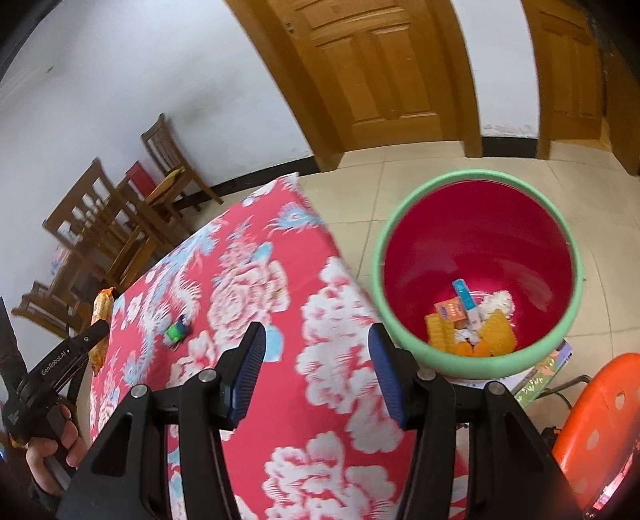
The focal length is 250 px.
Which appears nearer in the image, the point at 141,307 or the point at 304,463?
the point at 304,463

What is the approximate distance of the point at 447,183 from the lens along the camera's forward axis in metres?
0.28

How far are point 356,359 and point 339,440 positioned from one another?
65mm

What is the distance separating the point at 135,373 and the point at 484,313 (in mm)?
579

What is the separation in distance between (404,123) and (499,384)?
60.19 inches

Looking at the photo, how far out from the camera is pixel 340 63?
3.368 feet

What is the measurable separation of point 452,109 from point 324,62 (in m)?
0.77

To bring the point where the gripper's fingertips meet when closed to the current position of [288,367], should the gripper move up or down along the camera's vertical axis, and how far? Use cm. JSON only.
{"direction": "down", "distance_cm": 5.0}

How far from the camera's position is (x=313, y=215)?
0.33m

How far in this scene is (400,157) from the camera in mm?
1272

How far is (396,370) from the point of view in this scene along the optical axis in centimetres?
8.0

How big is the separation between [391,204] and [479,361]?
40.34 inches

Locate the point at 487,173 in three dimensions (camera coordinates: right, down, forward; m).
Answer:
(0.212, -0.116, 0.239)

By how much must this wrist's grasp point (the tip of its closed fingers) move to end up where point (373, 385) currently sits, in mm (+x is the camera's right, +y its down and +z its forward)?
(39, 51, 31)

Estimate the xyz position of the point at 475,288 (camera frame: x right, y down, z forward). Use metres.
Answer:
(0.293, 0.042, 0.392)

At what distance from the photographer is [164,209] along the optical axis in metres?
1.45

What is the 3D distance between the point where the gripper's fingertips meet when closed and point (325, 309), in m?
0.09

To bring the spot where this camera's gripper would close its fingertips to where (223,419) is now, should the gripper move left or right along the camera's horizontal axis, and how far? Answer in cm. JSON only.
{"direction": "left", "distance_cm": 3.1}

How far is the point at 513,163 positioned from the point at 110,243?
206.6cm

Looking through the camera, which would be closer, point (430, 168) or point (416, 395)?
point (416, 395)

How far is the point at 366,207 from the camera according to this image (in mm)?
1138

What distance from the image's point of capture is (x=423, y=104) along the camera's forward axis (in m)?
1.08

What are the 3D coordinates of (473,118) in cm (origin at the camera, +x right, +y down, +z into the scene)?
(75.7, -71.6, 85.8)

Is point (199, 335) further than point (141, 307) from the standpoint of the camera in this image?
No

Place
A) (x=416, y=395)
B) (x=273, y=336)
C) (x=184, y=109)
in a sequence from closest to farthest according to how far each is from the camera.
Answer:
(x=416, y=395) < (x=273, y=336) < (x=184, y=109)

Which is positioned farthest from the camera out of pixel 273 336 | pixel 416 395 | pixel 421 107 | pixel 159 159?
pixel 159 159

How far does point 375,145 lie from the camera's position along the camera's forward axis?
4.636 ft
